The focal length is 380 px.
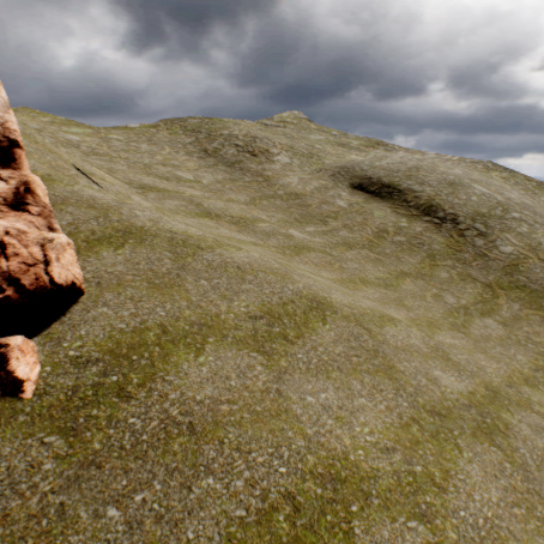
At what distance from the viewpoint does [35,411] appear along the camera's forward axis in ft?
16.0

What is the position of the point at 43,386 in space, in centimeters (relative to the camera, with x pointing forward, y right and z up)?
(513, -292, -144)

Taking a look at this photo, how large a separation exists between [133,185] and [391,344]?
13316mm

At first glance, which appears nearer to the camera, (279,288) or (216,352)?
(216,352)

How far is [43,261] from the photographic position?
18.7 feet

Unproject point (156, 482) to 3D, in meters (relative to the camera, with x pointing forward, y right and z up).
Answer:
(4.52, -1.28, -2.32)

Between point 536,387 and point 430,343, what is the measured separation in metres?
3.49

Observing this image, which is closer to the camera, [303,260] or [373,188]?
[303,260]

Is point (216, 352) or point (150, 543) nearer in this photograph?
point (150, 543)

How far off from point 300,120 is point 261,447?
56.7 meters

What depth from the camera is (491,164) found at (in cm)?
4046

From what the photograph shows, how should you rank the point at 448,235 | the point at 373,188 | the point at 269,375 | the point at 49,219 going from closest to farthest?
1. the point at 269,375
2. the point at 49,219
3. the point at 448,235
4. the point at 373,188

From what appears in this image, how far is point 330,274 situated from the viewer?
14.7 meters

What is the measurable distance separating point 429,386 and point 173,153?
24323 mm

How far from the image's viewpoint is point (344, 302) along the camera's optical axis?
9.83m

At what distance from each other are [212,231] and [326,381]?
334 inches

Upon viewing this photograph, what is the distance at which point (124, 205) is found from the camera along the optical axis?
9699 millimetres

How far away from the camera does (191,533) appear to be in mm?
4184

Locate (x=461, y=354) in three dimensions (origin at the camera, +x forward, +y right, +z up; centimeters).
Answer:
(1086, 534, -226)

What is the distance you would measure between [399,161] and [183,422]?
2739 centimetres

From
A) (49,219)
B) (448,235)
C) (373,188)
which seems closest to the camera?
(49,219)

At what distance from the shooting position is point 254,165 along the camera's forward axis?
89.7 ft

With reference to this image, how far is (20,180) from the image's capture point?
7.76 metres
